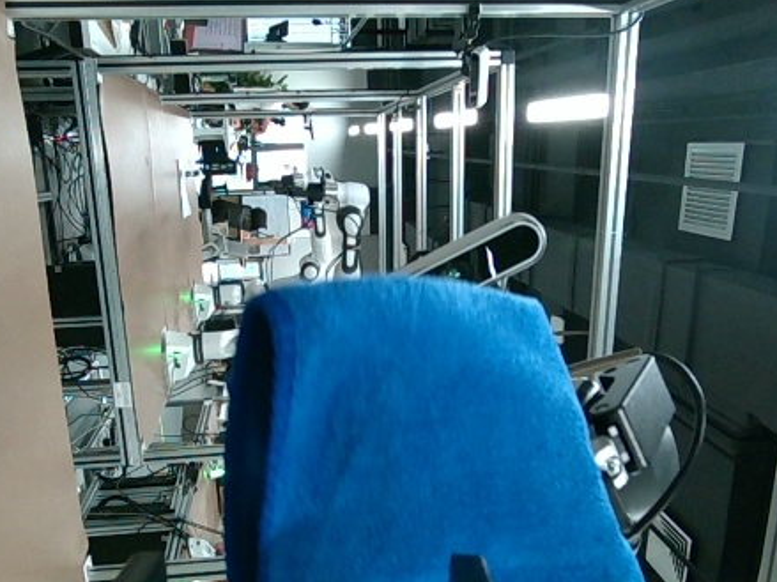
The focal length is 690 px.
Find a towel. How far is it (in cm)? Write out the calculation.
Position in the image: (416, 450)
Endpoints: (225, 537), (609, 501)
Span in the image = sqrt((609 - 225)^2 + (537 - 501)^2) = 386 px
True span ≈ 10.3 cm
Depth = focal length * true span / span in the image = 690 * 10.3 / 386 = 18.4 cm
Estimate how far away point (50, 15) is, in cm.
117.4
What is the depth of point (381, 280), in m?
0.19
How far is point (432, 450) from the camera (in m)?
0.18
